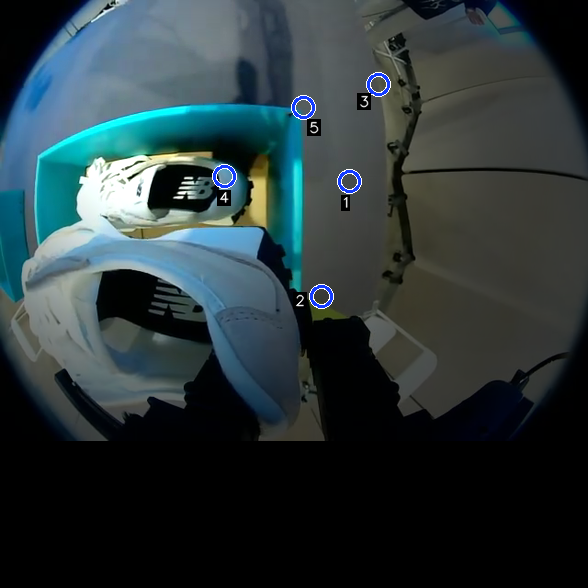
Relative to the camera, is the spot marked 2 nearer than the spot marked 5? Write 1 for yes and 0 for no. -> 0
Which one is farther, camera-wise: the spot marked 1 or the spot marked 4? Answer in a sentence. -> The spot marked 1 is further.
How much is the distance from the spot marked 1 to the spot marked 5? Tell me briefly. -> Approximately 15.7 cm.
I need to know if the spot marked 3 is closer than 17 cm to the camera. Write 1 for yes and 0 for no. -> 0
